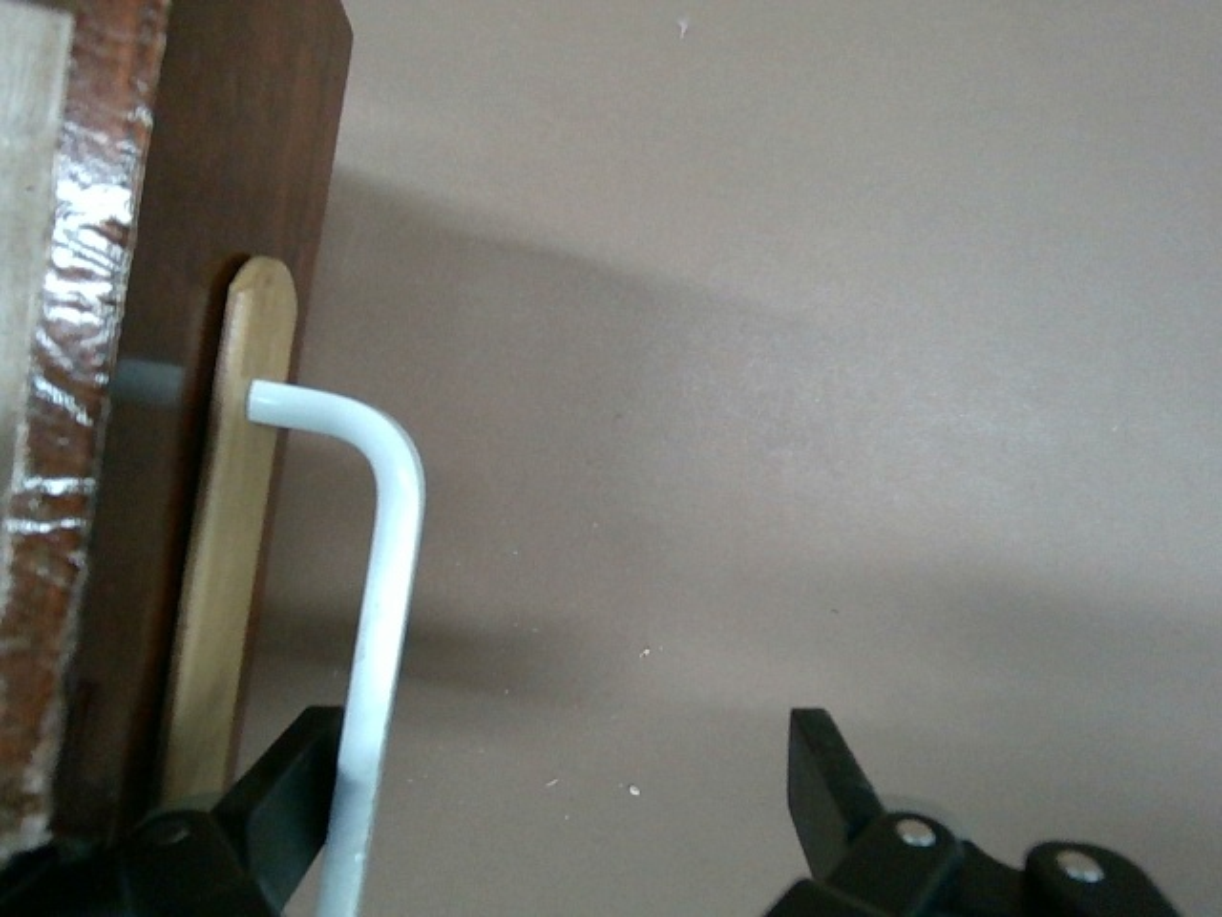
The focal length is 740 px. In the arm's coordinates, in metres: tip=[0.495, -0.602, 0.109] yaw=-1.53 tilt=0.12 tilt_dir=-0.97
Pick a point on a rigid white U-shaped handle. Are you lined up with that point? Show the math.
Rigid white U-shaped handle: at (277, 405)
Spot straight below the gripper: (558, 622)
Gap right in the image ≈ -0.049 m
Gap up in the image ≈ 0.074 m
Image right, in the arm's axes = (cos(yaw), sin(yaw)) = (cos(-1.53), sin(-1.53)) = (0.041, -0.999)
Image up, in the arm's axes = (-sin(yaw), cos(yaw)) = (0.999, 0.041)
Move = gap right * image right + gap up * image up = -0.049 * (0.041, -0.999) + 0.074 * (0.999, 0.041) = (0.072, 0.052) m
Target = tip + move = (0.495, -0.602) + (0.072, 0.052) = (0.567, -0.550) m
Length of the move = sqrt(0.072^2 + 0.052^2) = 0.089 m
Lined up (within 0.02 m)? 0.089 >= 0.02, so no
